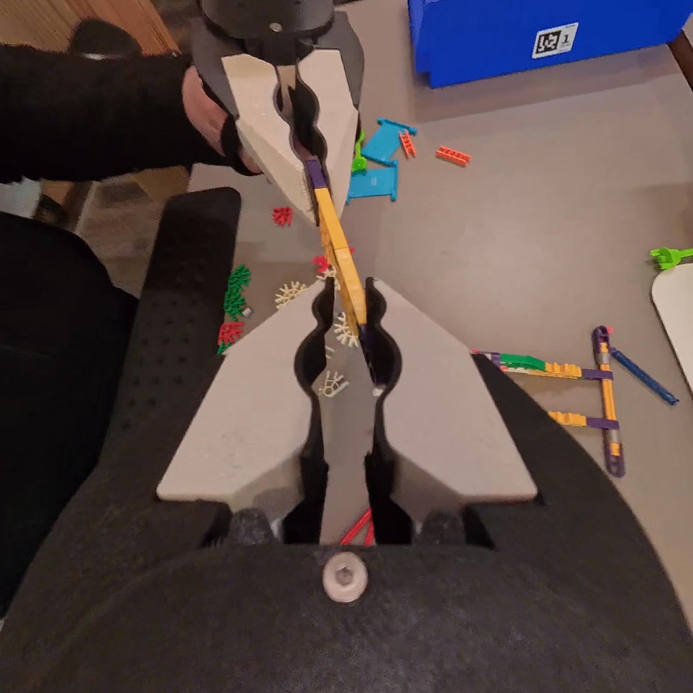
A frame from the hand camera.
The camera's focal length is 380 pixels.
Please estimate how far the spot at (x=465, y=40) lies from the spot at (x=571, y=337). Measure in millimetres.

339 millimeters

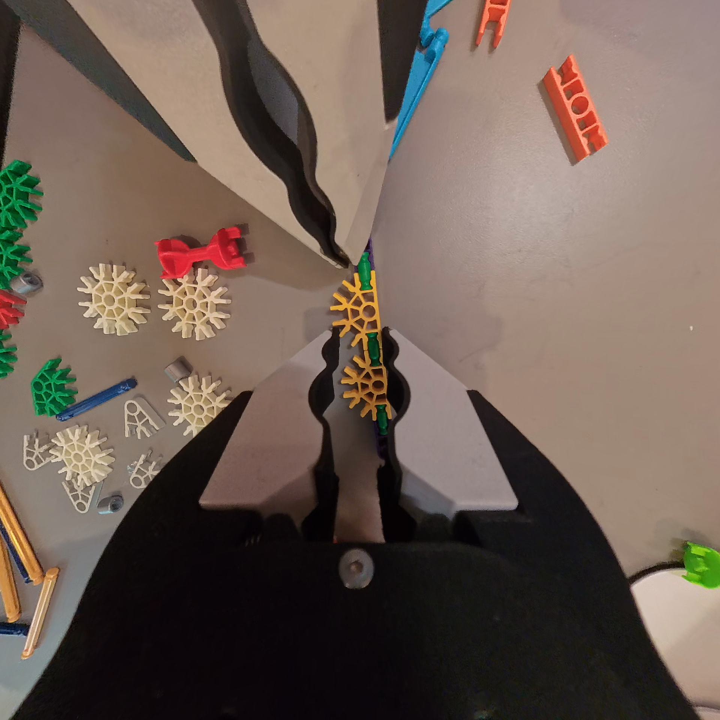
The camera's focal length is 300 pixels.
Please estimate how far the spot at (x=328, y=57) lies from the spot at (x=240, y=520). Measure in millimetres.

98 millimeters

